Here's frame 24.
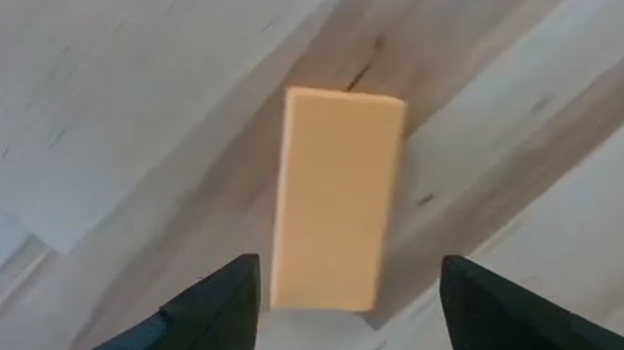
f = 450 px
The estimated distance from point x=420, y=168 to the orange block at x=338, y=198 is 0.03 metres.
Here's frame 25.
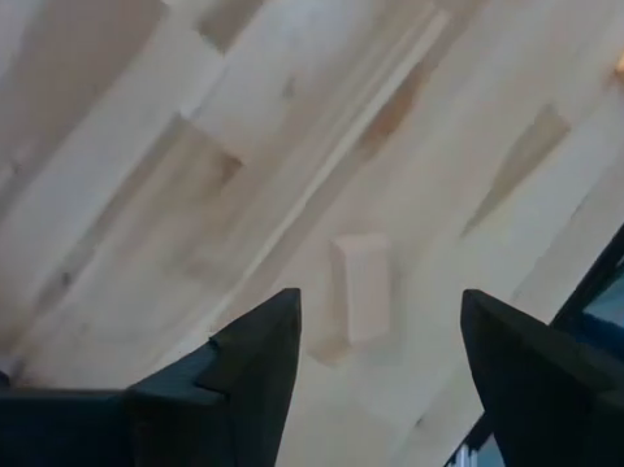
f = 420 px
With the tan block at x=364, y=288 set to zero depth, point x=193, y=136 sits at -0.04 metres.
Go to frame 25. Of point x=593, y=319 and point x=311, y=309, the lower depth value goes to point x=311, y=309.
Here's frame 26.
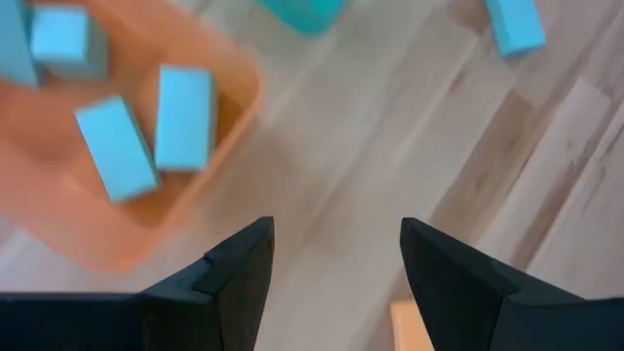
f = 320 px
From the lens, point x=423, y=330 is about 0.21 metres away.
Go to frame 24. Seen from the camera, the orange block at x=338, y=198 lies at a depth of 0.12 metres.
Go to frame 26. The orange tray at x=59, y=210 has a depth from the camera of 0.20 metres.
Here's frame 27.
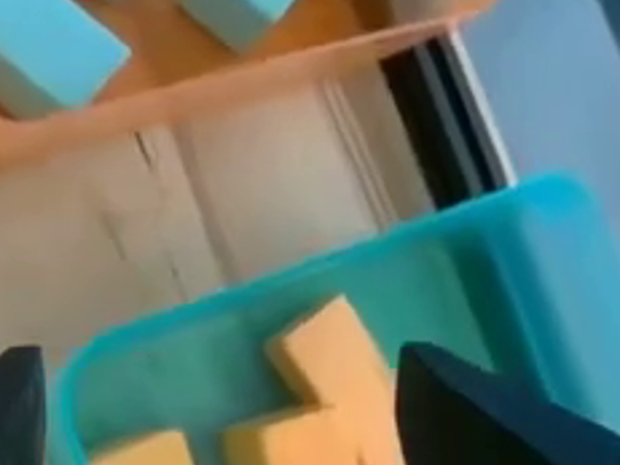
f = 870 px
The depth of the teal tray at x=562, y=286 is 0.35 metres.
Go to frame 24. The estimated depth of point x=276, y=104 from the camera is 0.12 metres.
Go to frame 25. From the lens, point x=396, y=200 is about 0.27 metres away.
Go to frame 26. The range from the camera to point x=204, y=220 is 0.21 metres.
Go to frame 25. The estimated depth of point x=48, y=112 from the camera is 0.22 metres.
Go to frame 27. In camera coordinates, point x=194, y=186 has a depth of 0.30 metres.
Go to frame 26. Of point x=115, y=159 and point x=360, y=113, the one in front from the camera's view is point x=115, y=159.
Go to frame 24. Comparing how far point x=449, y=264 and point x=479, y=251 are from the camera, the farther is point x=479, y=251.
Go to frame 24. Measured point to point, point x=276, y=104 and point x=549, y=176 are 0.09 metres apart.
